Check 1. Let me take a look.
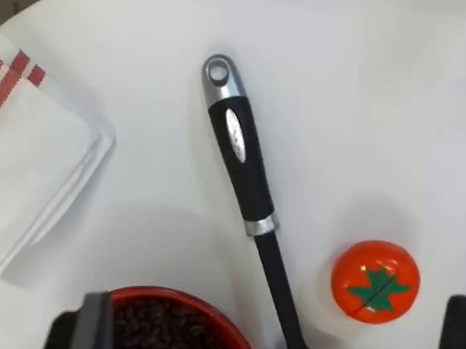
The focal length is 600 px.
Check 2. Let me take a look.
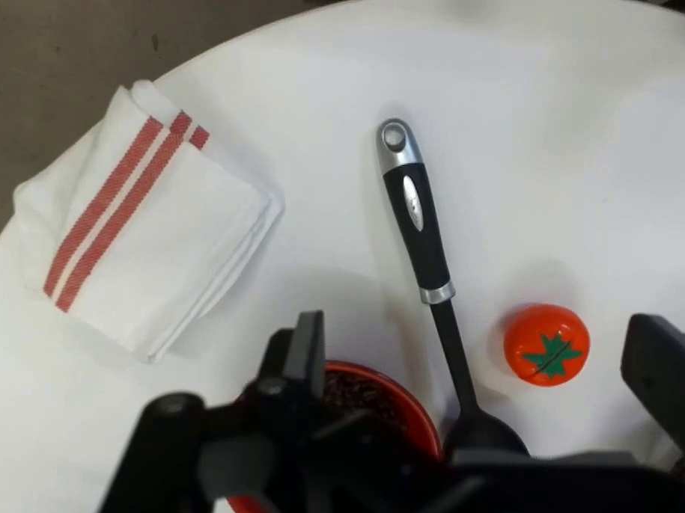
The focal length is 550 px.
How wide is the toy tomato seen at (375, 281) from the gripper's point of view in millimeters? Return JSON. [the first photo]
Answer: {"value_mm": 58}
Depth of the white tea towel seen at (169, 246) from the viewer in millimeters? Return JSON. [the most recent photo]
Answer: {"value_mm": 367}
